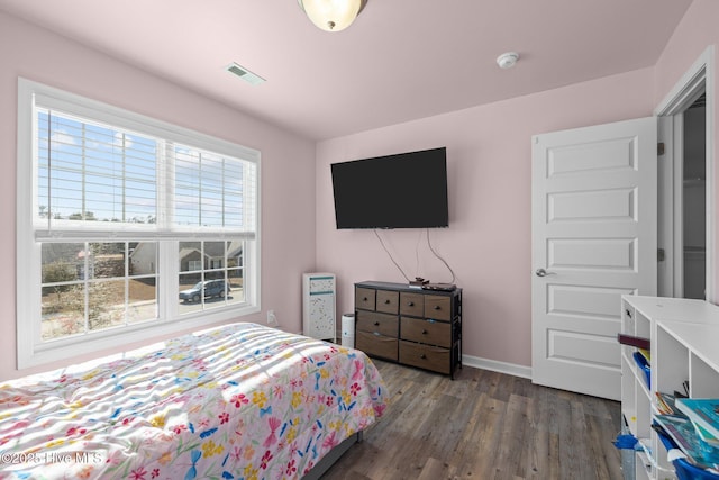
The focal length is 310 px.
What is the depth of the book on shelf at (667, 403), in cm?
115.9
